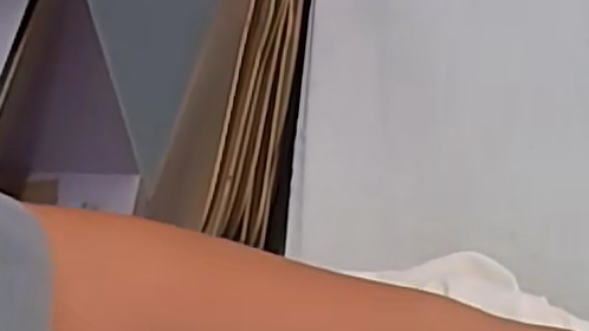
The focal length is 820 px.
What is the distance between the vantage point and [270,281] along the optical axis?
0.412 metres

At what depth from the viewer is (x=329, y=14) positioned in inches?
35.27

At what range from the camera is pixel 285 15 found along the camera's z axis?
0.974m

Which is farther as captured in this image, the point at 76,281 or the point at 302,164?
the point at 302,164

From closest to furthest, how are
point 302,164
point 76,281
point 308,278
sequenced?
point 76,281 → point 308,278 → point 302,164

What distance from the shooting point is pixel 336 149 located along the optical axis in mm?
782

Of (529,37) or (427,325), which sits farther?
(529,37)

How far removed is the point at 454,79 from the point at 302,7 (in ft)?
0.738

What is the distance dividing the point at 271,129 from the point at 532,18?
312 millimetres

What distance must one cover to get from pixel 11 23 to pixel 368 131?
0.489 meters

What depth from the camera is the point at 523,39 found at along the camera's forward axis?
83.6 centimetres

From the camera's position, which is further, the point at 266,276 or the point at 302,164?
the point at 302,164

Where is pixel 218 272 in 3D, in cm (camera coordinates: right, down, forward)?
(-3.6, 5.2, 40.4)

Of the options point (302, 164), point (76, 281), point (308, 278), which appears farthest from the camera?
point (302, 164)

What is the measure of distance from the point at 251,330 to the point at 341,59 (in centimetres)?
49.1

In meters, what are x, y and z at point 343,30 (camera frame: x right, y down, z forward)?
(0.053, -0.142, 0.880)

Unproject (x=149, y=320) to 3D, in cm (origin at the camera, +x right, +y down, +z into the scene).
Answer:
(-6.6, 7.2, 38.9)

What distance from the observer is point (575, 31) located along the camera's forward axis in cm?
83.5

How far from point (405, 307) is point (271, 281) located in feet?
0.237

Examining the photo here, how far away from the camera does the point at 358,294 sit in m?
0.424

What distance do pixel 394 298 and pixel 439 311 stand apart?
26mm

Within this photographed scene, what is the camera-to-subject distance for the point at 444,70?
0.825 metres

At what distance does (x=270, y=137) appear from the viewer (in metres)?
0.945
